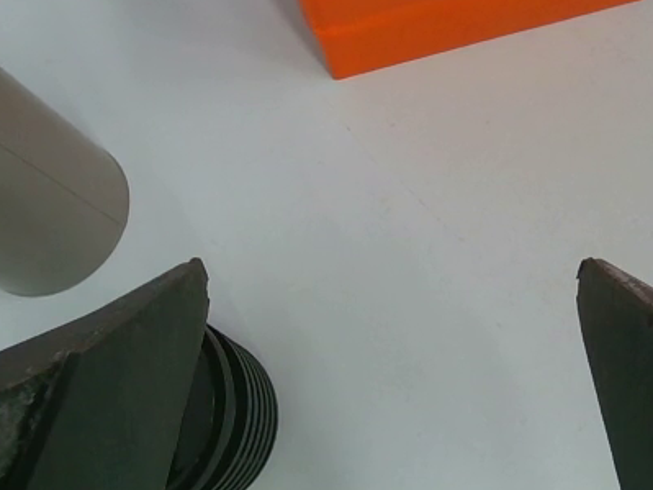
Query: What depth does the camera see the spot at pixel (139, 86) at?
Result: 44.1 centimetres
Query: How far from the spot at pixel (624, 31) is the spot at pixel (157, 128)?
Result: 30.8 centimetres
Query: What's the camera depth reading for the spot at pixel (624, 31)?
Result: 38.0 centimetres
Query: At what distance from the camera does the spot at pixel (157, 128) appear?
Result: 42.8 centimetres
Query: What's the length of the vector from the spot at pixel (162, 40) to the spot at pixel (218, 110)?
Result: 7.5 centimetres
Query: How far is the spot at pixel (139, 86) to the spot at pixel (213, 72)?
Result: 5.1 centimetres
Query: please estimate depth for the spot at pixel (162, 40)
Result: 44.9 centimetres
